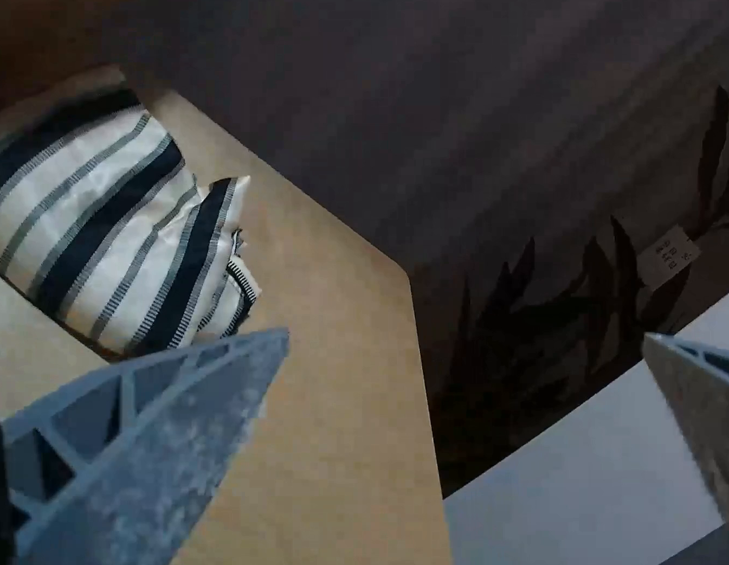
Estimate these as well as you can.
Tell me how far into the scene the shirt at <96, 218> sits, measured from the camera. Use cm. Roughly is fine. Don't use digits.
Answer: Thirty-two centimetres.
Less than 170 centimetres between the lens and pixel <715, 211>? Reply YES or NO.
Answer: YES.
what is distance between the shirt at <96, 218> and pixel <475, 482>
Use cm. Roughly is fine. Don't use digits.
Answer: Fifty-eight centimetres.
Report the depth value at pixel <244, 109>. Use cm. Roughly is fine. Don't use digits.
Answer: One hundred four centimetres.
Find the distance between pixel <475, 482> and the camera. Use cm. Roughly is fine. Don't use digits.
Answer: Seventy-one centimetres.
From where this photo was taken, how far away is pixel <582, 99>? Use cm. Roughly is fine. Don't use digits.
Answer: One hundred six centimetres.
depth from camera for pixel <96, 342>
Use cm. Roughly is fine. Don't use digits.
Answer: Thirty-two centimetres.
